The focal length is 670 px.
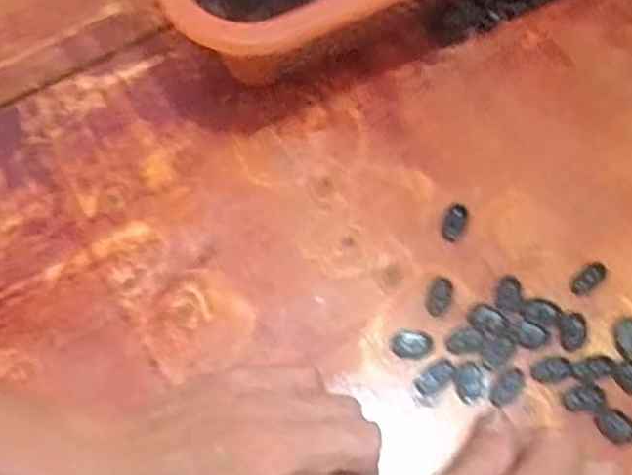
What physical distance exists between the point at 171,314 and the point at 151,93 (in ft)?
0.470

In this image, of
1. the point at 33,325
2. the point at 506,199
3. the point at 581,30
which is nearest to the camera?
the point at 33,325

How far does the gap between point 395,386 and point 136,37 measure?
27.0 cm

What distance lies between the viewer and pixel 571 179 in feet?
1.322

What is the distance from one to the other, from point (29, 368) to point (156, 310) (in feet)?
0.232

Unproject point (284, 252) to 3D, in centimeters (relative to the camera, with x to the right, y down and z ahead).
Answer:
(-1.8, 0.9, 38.2)

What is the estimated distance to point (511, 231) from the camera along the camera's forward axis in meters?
0.390

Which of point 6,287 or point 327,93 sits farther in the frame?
point 327,93

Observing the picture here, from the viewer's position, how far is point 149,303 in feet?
1.200

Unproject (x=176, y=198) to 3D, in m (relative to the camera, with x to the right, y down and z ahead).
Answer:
(-0.081, -0.022, 0.390)

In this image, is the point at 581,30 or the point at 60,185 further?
the point at 581,30

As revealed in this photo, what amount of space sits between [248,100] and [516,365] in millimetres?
218

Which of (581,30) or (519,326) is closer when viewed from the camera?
(519,326)

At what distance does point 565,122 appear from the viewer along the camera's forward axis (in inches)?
16.50

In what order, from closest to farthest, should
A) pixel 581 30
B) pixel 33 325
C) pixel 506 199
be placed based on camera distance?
pixel 33 325
pixel 506 199
pixel 581 30

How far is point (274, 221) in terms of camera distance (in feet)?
1.276

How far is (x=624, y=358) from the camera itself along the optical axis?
0.362 m

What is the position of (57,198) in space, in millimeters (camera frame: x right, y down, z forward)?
(-149, -22, 387)

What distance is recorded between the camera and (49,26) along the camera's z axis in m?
0.427

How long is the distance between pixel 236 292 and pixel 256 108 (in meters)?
0.116

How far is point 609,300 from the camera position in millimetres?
376

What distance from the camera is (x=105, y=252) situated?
376 millimetres

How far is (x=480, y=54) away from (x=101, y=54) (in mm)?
241
